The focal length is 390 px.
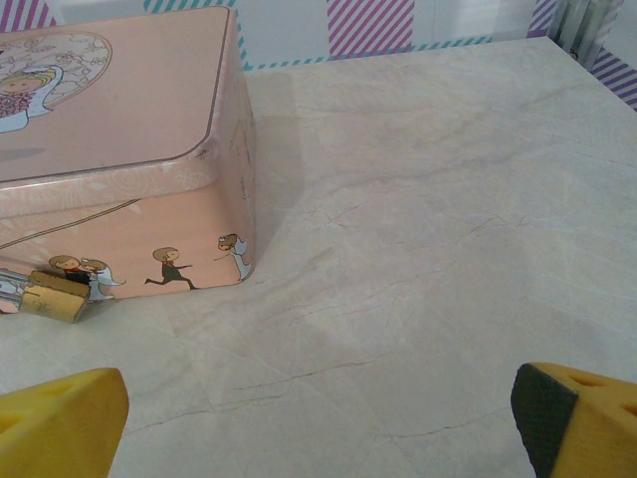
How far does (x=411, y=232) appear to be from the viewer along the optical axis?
0.754 ft

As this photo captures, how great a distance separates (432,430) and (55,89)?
0.803 ft

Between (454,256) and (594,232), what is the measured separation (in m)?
0.08

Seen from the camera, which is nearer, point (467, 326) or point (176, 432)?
point (176, 432)

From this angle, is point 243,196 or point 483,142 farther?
point 483,142

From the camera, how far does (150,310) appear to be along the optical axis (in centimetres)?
20.8

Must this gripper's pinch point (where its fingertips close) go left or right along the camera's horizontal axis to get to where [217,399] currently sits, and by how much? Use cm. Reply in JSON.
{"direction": "left", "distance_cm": 4.4}

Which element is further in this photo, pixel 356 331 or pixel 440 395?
pixel 356 331

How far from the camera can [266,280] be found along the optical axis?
8.47 inches

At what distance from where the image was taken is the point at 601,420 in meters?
0.07

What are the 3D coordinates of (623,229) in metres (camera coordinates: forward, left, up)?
(0.218, -0.175, 0.006)

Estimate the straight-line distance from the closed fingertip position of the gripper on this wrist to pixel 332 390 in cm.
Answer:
8.5

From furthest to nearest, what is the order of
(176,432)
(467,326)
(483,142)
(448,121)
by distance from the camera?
(448,121), (483,142), (467,326), (176,432)

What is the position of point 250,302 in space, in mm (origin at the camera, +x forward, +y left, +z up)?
(206, 33, -33)

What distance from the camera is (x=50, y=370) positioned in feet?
0.62

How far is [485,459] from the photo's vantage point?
14.9 cm

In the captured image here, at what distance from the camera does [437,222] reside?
0.23m

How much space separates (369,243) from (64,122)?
0.541ft

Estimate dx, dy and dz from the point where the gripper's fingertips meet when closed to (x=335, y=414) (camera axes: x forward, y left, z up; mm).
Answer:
(72, -8, -39)

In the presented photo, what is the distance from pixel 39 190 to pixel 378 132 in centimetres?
22.6

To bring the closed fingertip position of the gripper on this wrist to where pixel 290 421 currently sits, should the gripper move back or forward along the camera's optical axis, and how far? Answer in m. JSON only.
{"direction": "forward", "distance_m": 0.072}

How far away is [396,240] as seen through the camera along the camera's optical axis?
0.743ft

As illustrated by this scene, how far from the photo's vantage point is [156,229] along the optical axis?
176mm

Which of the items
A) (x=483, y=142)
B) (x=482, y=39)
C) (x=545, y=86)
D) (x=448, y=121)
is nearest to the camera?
(x=483, y=142)

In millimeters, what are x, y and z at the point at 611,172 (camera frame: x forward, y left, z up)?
(250, -192, 44)

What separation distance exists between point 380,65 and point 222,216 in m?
0.28

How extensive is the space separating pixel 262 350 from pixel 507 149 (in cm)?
21.7
